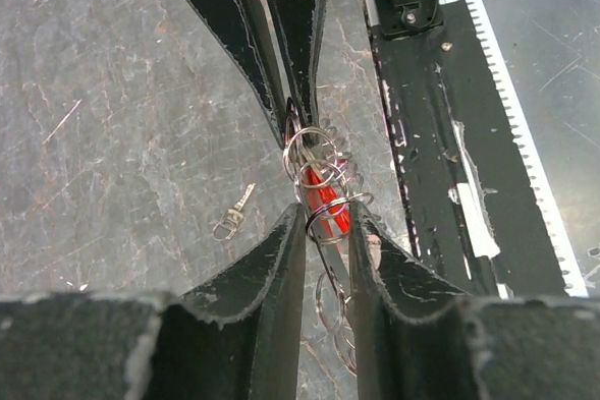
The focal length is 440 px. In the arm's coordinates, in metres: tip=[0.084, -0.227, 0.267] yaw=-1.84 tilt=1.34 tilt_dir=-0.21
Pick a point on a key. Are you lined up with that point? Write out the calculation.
Key: at (227, 227)
Spot straight below the gripper: (394, 307)
Offset right in the picture ≈ -0.159 m
Offset up in the picture ≈ 0.081 m
Picture right, in the arm's axes = (cos(yaw), sin(yaw)) = (cos(-1.84), sin(-1.84)) = (-0.266, -0.964)
Picture up, in the arm's axes = (-sin(yaw), cos(yaw)) = (0.964, -0.266)
Move = offset right × picture right + offset up × picture up = -0.159 × (-0.266, -0.964) + 0.081 × (0.964, -0.266) = (0.120, 0.132) m
New position = tip + move = (0.084, -0.227) + (0.120, 0.132) = (0.204, -0.095) m
Distance to move = √(0.120² + 0.132²) = 0.178 m
Lined up (within 0.02 m)? 0.178 ≥ 0.02, so no
